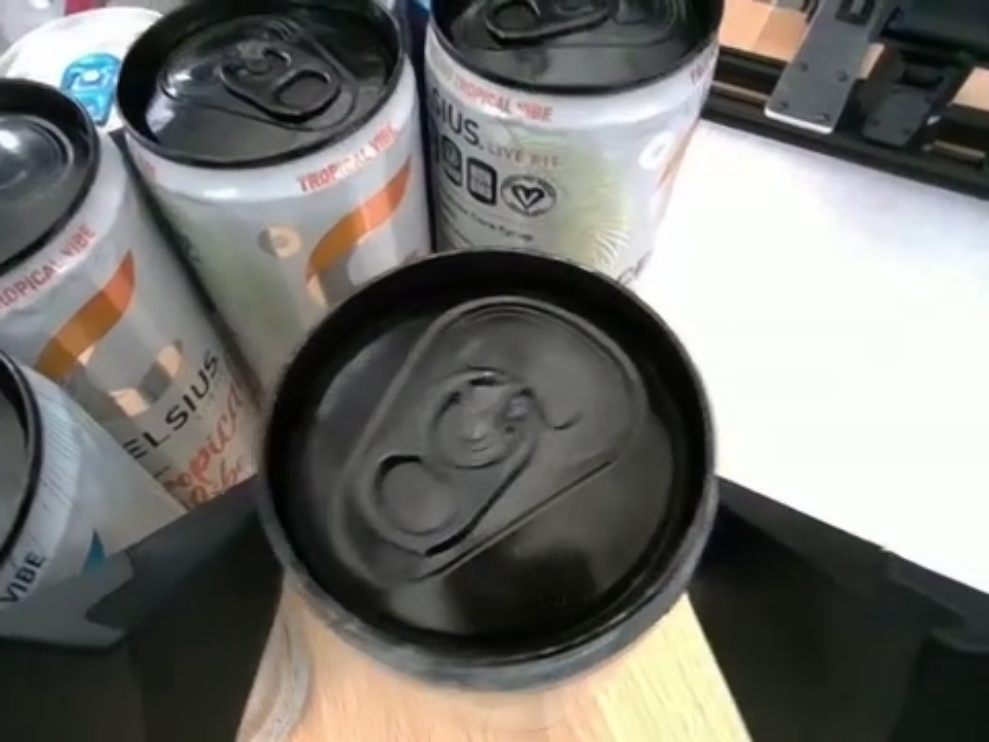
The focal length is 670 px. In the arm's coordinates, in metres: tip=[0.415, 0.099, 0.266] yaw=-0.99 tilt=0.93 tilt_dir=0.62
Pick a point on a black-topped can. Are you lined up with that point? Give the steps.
Black-topped can: pixel (483, 489)
Spot straight below the gripper: (473, 494)
Offset right in the image ≈ 0.000 m
Offset up in the image ≈ -0.009 m
Image right, in the arm's axes = (cos(yaw), sin(yaw)) = (cos(-0.99), sin(-0.99)) = (0.549, -0.836)
Image up, in the arm's axes = (-sin(yaw), cos(yaw)) = (0.836, 0.549)
Move = offset right · image right + offset up · image up = 0.000 · (0.549, -0.836) + (-0.009) · (0.836, 0.549) = (-0.008, -0.005) m
Goal = tip + move = (0.415, 0.099) + (-0.008, -0.005) = (0.407, 0.094) m
Length of the move = √((-0.008)² + (-0.005)²) = 0.009 m
Lined up (within 0.02 m)? 0.009 < 0.02, so yes
